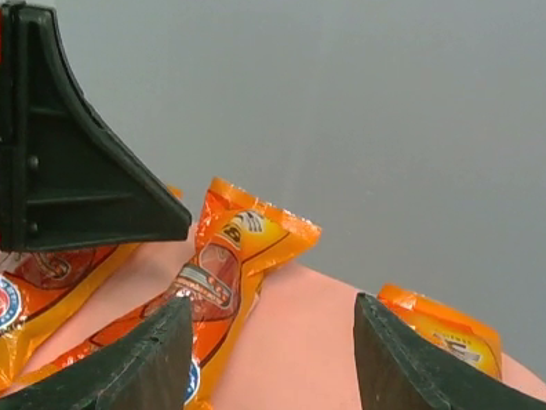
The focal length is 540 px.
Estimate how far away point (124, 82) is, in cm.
63.3
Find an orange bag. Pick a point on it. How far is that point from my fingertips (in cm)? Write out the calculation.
Where the fingertips would meet: pixel (272, 309), depth ≈ 14.9 cm
Orange bag: pixel (440, 323), depth ≈ 28.6 cm
Forward = object depth - fingertip depth = 28.6 - 14.9 = 13.7 cm
Right of the fingertips ≈ 8.7 cm
Down from the fingertips ≈ 2.5 cm
Distance = √(forward² + right² + down²) = √(13.7² + 8.7² + 2.5²) = 16.4 cm
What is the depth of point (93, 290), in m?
0.281
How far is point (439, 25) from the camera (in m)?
0.395
